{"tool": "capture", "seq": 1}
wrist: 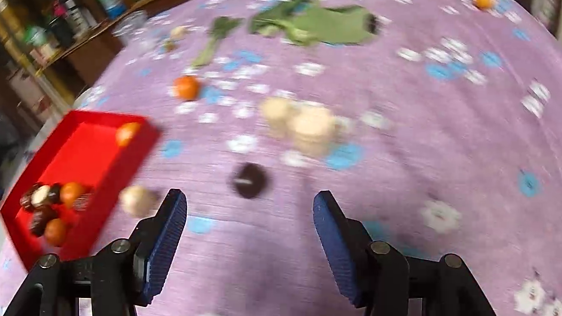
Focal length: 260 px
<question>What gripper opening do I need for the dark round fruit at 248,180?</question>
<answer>2.8cm</answer>
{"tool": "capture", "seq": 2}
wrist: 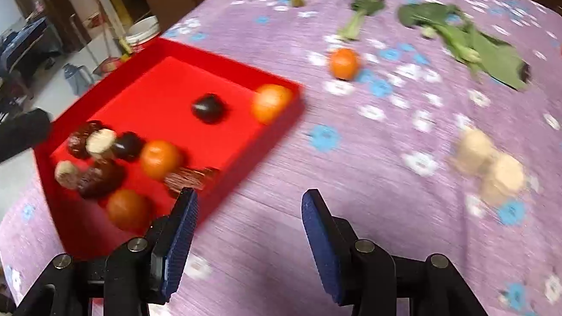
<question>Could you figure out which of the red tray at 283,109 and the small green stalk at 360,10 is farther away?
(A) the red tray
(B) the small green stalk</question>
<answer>(B)</answer>
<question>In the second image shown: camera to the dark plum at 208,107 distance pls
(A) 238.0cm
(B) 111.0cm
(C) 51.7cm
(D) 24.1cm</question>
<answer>(D)</answer>
